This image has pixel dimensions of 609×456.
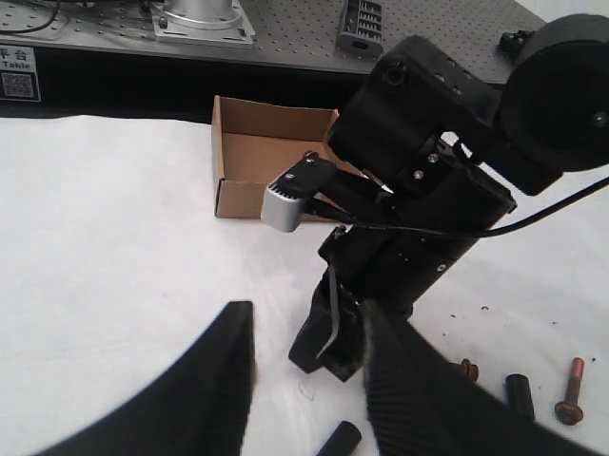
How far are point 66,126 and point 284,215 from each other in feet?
1.16

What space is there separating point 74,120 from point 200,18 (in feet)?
0.70

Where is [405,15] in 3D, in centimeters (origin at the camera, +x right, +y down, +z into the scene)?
(18.8, -36.1, 88.6)

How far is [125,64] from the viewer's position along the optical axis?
1.868 feet

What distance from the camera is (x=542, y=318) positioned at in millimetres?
464

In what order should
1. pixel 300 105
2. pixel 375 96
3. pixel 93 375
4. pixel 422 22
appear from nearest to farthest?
pixel 375 96
pixel 93 375
pixel 300 105
pixel 422 22

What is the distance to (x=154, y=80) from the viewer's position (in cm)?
59.1

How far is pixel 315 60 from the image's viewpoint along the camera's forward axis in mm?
658

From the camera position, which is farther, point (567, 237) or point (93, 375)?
point (567, 237)

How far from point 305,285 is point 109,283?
0.544ft

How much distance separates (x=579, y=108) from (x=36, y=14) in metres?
0.60

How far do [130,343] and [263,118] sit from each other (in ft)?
1.02

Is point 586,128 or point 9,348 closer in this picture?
point 586,128

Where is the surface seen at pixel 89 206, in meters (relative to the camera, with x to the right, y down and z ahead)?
(-0.201, -0.001, 0.440)

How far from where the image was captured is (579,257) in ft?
1.81

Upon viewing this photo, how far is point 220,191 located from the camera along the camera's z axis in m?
0.44

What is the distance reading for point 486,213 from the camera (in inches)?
9.90

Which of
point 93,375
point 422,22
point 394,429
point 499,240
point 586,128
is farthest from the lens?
point 422,22

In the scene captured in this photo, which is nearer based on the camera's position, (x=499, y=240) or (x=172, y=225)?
(x=172, y=225)

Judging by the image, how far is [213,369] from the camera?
0.273 ft

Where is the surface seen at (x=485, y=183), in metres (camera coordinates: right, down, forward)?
(0.096, -0.013, 0.252)

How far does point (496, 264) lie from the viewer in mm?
509
